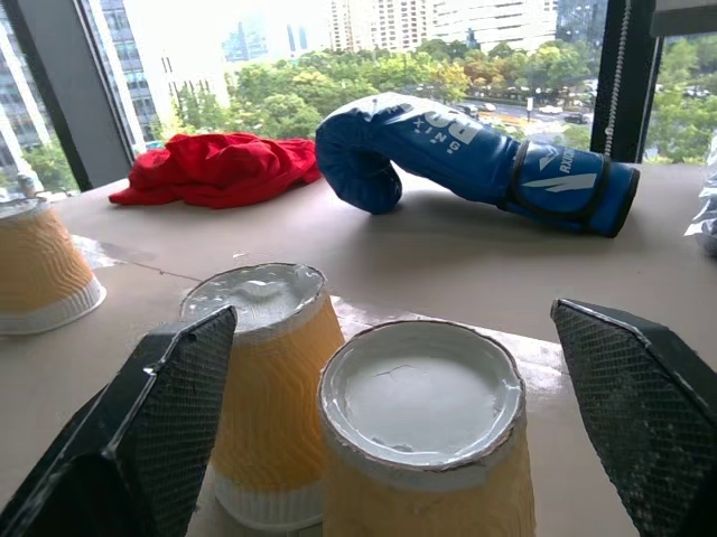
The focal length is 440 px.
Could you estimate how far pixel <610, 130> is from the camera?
58 cm
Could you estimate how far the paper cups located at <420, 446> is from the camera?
10 cm
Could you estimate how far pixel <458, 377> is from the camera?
11 cm
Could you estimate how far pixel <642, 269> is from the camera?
29 cm
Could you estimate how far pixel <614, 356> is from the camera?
8 cm
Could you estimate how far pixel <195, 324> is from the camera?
8 cm
